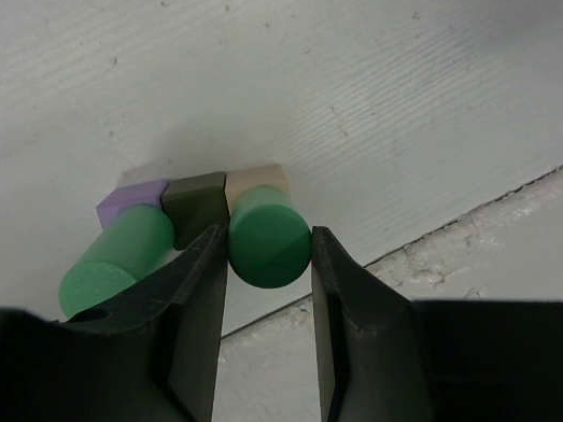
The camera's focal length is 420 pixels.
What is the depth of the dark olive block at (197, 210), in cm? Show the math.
Physical size ≈ 2.7 cm
Edges: (169, 216), (226, 205)
Apparent size = sqrt((226 - 169)^2 + (216 - 205)^2) = 58 px
Depth = focal length * physical size / apparent size = 420 * 2.7 / 58 = 19.6 cm
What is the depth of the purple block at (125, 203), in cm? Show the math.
Physical size ≈ 3.2 cm
Edges: (97, 213), (165, 189)
Apparent size = sqrt((165 - 97)^2 + (213 - 189)^2) = 72 px
Depth = focal length * physical size / apparent size = 420 * 3.2 / 72 = 18.7 cm
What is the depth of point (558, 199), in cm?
24.5
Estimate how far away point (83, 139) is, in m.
0.210
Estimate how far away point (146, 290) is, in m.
0.088
